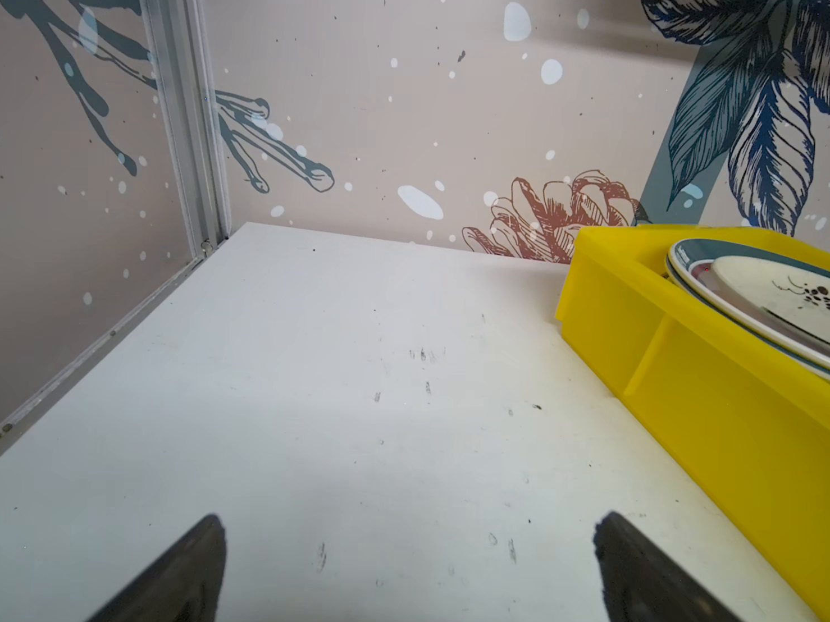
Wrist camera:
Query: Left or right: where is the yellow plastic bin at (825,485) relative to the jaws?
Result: right
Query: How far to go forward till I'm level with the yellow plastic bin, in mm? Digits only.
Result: 63
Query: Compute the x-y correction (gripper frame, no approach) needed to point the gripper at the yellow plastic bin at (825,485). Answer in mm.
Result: right 200, down 61
